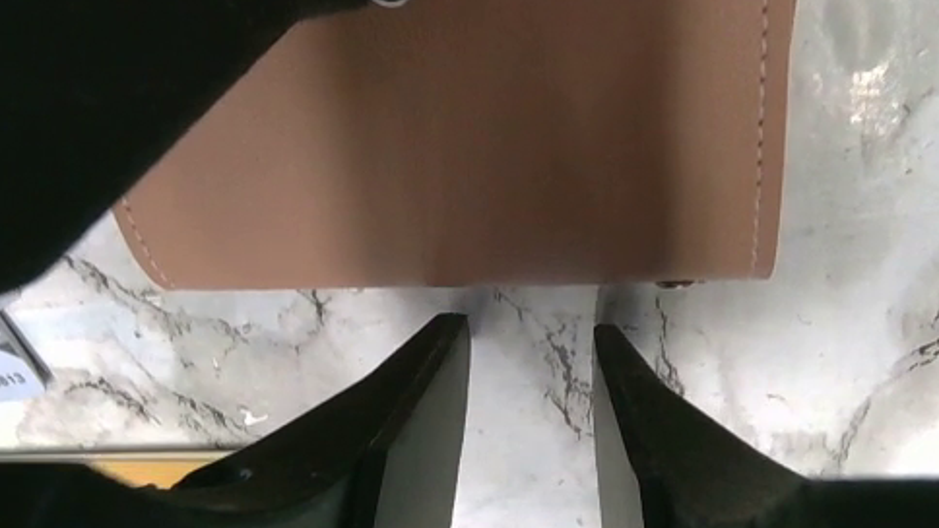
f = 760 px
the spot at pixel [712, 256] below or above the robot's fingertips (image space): Above
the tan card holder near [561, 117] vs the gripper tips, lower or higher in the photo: Higher
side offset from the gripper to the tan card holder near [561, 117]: Right 7 mm
